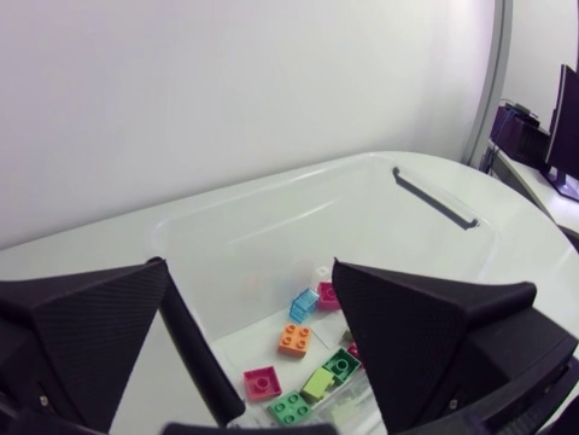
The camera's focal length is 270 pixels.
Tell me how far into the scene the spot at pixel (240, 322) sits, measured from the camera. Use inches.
Estimated at 11.8 inches.
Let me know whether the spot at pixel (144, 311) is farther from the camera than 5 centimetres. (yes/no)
Yes.
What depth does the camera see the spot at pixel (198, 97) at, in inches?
16.2 inches, roughly.
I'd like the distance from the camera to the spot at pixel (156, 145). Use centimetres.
41.5 centimetres or so.
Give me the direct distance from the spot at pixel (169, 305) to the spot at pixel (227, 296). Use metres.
I get 0.137 metres.
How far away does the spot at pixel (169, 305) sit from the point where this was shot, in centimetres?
Estimated at 12.9 centimetres.
